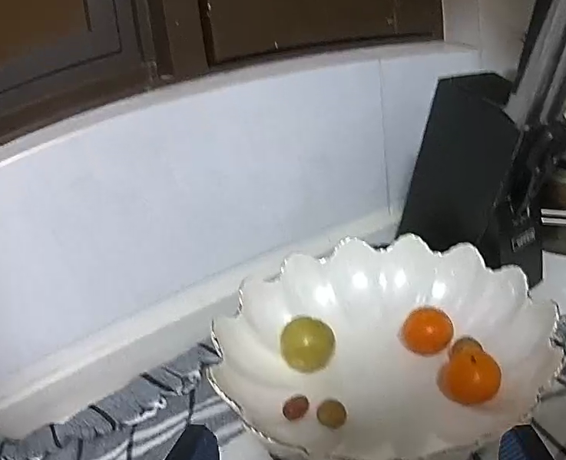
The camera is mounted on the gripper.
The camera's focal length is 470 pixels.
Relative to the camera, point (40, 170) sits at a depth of 367mm.
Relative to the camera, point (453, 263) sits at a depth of 445mm.
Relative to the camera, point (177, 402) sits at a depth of 409mm.
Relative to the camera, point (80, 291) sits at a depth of 416mm.
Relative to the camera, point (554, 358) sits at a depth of 290mm.
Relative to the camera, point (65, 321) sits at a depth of 415mm.
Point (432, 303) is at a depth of 446mm.
